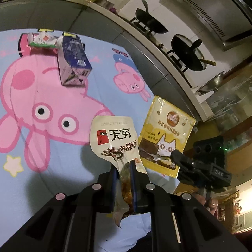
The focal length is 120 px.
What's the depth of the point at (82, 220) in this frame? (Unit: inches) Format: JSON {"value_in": 1.5}
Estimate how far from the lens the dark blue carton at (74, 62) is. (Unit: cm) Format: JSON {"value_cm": 16.8}
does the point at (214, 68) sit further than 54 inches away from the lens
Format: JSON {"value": false}
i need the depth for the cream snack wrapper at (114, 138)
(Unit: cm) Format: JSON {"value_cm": 12.2}
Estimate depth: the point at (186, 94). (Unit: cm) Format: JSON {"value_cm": 62.5}
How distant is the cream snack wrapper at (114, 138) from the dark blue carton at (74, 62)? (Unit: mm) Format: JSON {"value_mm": 151}
